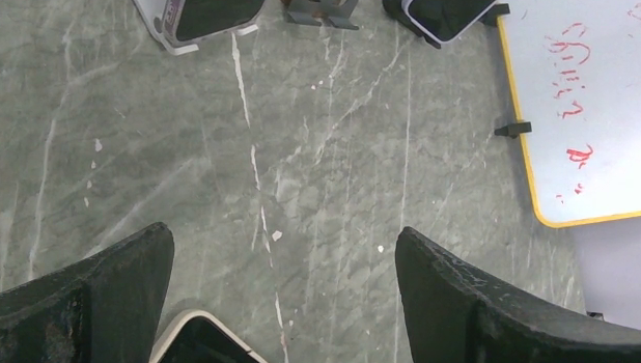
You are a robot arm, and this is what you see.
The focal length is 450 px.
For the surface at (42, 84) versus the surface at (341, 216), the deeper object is the surface at (341, 216).
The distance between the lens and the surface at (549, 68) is 56.4 centimeters.
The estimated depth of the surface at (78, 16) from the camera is 23.2 centimeters.
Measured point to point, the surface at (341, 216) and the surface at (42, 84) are 22.2 centimeters apart.
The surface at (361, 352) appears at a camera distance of 35.0 centimeters.
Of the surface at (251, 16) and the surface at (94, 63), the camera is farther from the surface at (251, 16).
